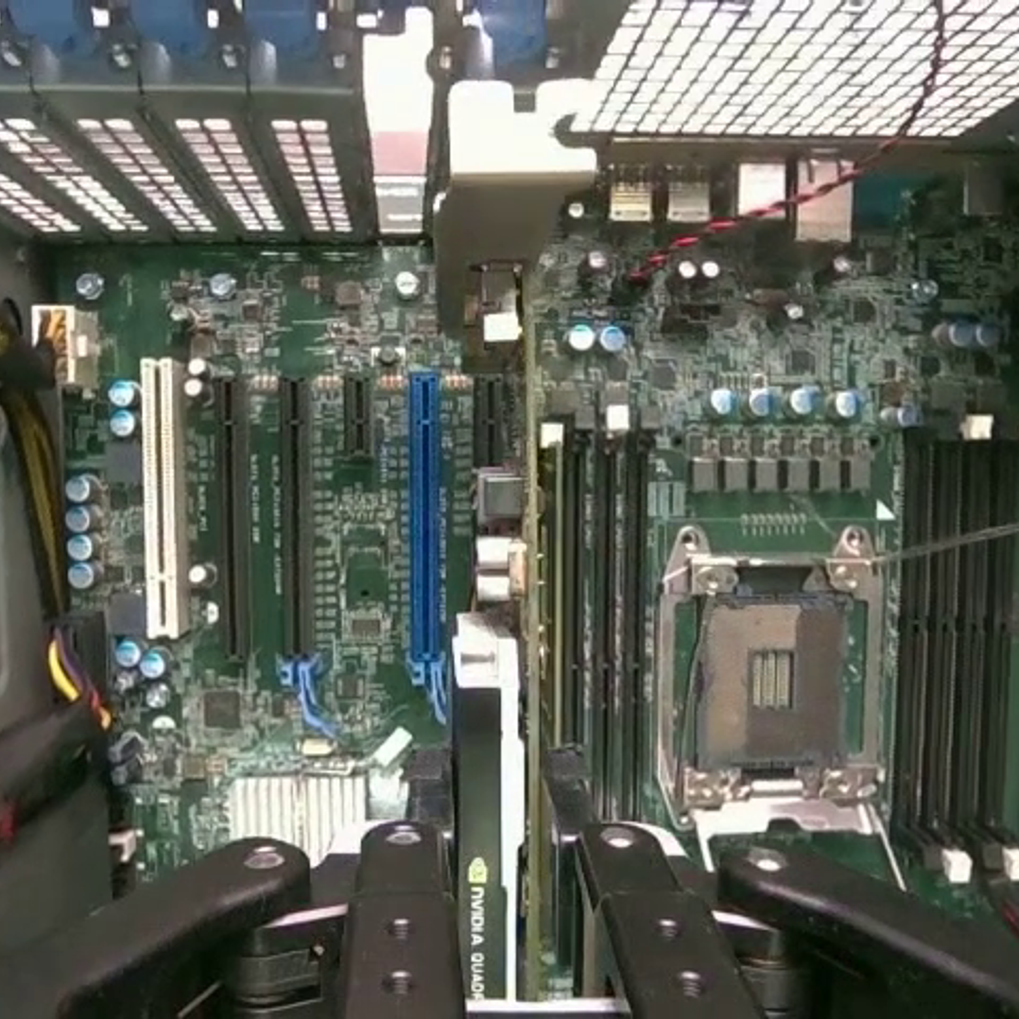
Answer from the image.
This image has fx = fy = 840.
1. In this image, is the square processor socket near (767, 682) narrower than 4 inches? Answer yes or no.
Yes.
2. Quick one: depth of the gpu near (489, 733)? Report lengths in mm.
~138 millimeters.
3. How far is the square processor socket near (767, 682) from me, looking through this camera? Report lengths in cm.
~27.9 centimeters.
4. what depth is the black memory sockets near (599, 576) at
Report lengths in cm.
~27.3 centimeters.
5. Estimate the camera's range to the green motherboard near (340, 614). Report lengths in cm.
~27.3 centimeters.
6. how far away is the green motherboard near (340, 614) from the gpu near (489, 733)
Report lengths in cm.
~14.1 centimeters.
